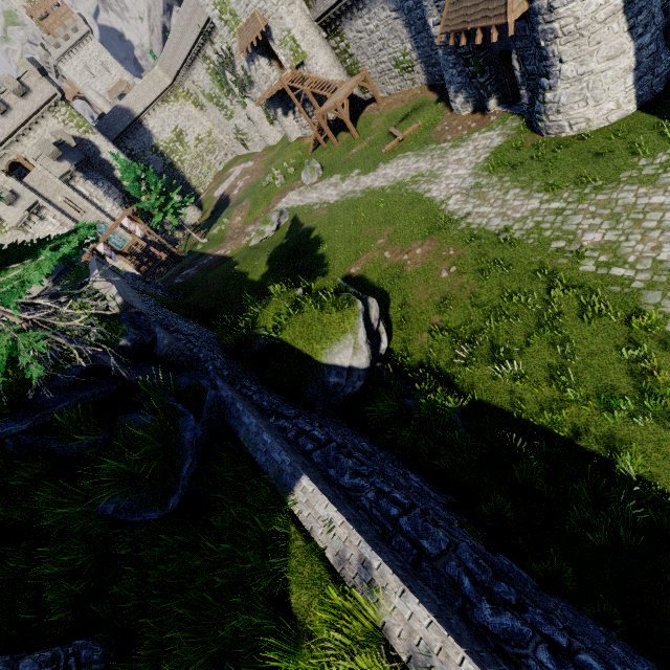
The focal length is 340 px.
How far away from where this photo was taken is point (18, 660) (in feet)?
15.0

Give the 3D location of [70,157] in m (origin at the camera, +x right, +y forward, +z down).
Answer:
(-31.09, 39.41, -20.87)

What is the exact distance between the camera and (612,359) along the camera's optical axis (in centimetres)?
816

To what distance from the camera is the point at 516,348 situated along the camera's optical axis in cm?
977

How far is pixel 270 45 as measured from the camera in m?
32.8

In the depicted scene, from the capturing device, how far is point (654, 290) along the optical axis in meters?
8.48

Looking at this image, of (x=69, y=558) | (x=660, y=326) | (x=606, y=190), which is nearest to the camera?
(x=69, y=558)

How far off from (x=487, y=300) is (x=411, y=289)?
10.9ft

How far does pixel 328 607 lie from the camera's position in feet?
13.0

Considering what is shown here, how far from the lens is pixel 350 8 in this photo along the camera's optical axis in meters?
25.4

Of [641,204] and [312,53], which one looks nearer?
[641,204]

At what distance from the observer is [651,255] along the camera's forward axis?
9008mm

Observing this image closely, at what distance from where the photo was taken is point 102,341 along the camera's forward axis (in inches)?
373

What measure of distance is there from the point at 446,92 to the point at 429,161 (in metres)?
7.72

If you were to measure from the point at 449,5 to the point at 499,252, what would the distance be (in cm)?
1259

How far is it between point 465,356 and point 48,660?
10056mm

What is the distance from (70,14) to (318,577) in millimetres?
108193

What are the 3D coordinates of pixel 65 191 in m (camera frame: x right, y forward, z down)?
(-31.89, 39.62, -17.03)

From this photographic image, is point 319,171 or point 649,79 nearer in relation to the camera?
point 649,79

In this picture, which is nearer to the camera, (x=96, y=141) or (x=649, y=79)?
(x=649, y=79)

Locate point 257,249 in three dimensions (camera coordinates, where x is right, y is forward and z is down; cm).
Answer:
(-637, 2738, -697)

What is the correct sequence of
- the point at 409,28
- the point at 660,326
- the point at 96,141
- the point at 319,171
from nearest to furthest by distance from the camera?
1. the point at 660,326
2. the point at 409,28
3. the point at 319,171
4. the point at 96,141

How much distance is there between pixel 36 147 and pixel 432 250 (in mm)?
46785
